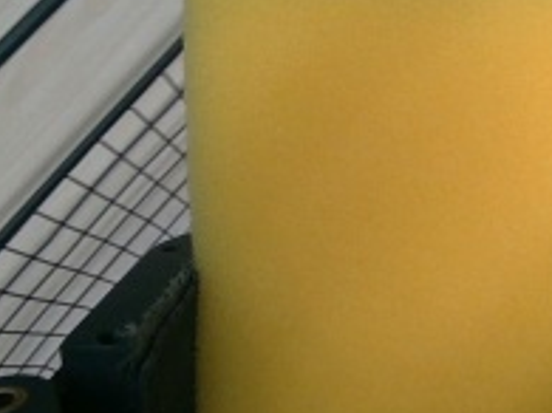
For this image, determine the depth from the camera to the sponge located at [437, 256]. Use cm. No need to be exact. Roughly 8 cm.
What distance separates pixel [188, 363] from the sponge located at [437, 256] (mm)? roughly 35 mm
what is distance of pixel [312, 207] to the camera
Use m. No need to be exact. It's 0.08 m away.
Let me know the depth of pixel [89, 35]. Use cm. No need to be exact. I'd estimate 28 cm.
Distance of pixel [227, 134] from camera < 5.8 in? yes
